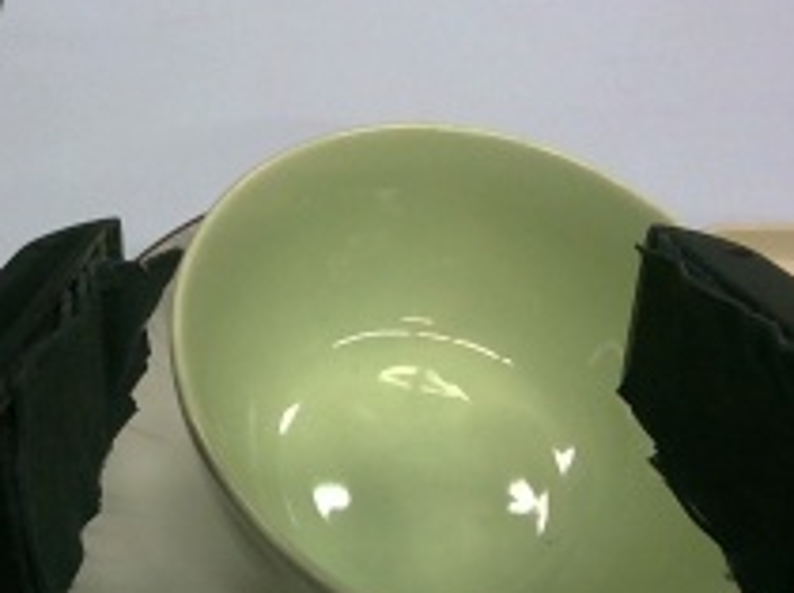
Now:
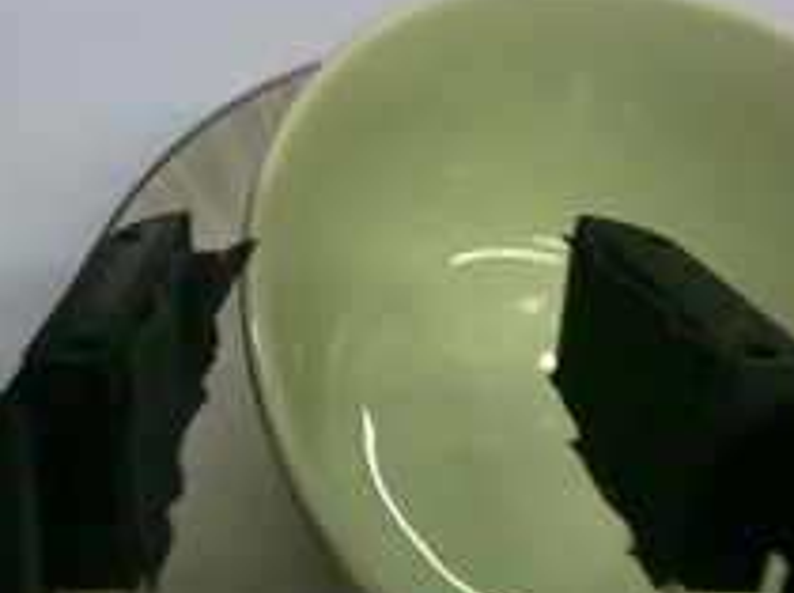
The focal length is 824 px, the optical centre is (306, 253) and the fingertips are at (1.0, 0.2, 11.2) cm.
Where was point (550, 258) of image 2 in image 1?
[429, 335]
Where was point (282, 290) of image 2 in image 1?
[210, 356]
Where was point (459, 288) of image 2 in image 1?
[361, 366]
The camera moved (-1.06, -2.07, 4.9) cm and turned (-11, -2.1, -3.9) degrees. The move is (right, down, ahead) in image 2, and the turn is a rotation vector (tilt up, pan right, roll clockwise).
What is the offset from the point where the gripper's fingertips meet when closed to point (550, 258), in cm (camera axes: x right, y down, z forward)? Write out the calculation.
In image 1: (429, 335)
Lens distortion: small
Without the rotation = (429, 335) rotated by (11, 2.1, 3.9) degrees = (459, 186)
Shift in x = 459 - 550 = -91 px
Pixels from centre = 459 - 306 = 153 px
Depth = (focal length * move right - pixels from centre * move ahead) / shift = (824 * (-1.06) - 153 * 4.9) / (-91) = (-873.44 - 749.7) / (-91) = -1623.14 / (-91) = 17.8 cm
Right of the camera = (x - centre x) * depth / focal length = (550 - 306) * 17.8 / 824 = 5.3 cm
Down from the camera = (y - centre y) * depth / focal length = (258 - 253) * 17.8 / 824 = 0.1 cm
Offset = (right, down, depth) - fingertips = (5.3, 0.1, 17.8) - (1.0, 0.2, 11.2) = (4.3, -0.1, 6.6) cm
If I closed now, would that point be between the fingertips? no
